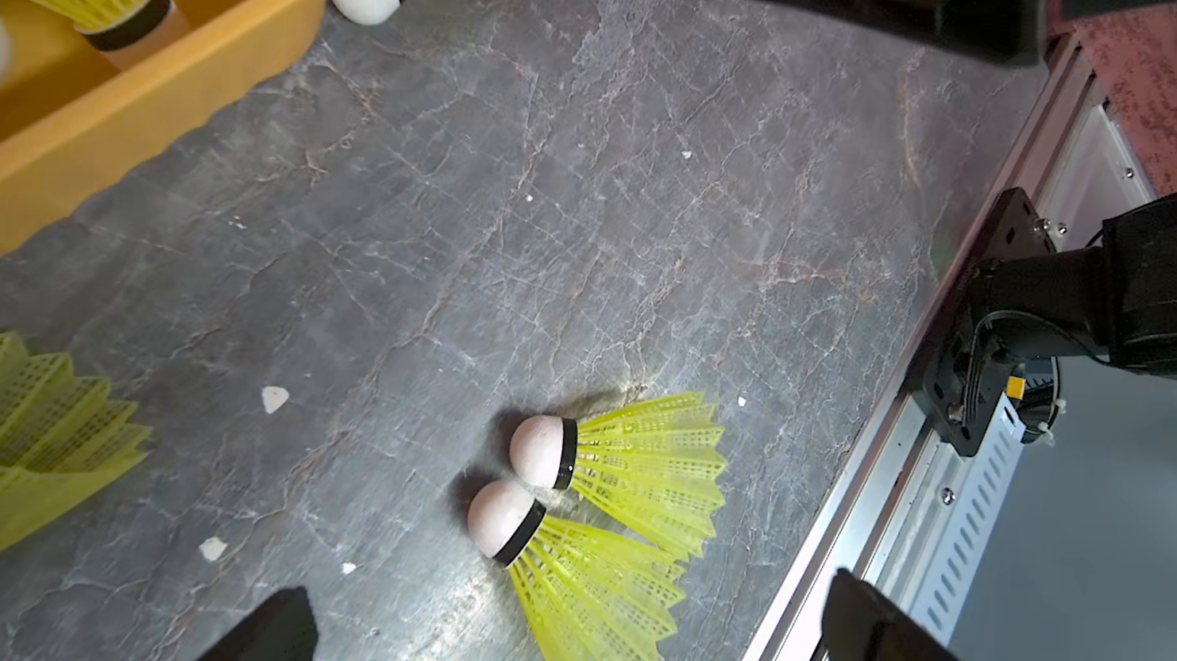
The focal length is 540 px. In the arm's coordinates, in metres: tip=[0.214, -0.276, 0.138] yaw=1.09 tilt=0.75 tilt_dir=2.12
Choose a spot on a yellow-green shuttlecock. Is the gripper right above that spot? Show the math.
Yellow-green shuttlecock: at (596, 584)
Going straight down, the gripper lands at: (429, 493)
Gap right in the picture ≈ 0.052 m
Gap up in the picture ≈ -0.028 m
Picture right, in the arm's axes = (cos(yaw), sin(yaw)) = (cos(1.09), sin(1.09)) = (0.462, 0.887)
Picture up, in the arm's axes = (-sin(yaw), cos(yaw)) = (-0.887, 0.462)
Move = gap right × picture right + gap up × picture up = 0.052 × (0.462, 0.887) + (-0.028) × (-0.887, 0.462) = (0.049, 0.033) m
New position = tip + move = (0.214, -0.276) + (0.049, 0.033) = (0.263, -0.243) m
Length of the move = √(0.049² + 0.033²) = 0.059 m
Lined up (within 0.02 m)? 0.059 ≥ 0.02, so no
